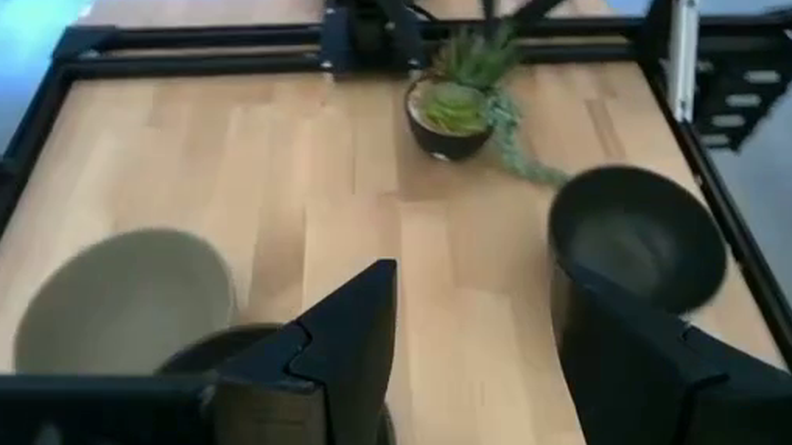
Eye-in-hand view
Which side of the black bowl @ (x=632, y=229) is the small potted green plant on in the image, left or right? Left.
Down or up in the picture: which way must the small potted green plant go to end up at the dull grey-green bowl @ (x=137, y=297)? Down.
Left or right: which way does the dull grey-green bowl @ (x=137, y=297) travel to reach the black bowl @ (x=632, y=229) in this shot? Right.
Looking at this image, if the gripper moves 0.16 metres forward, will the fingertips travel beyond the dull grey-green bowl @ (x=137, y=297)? No.
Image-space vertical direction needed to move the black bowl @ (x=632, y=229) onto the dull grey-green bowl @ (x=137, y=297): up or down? Down.
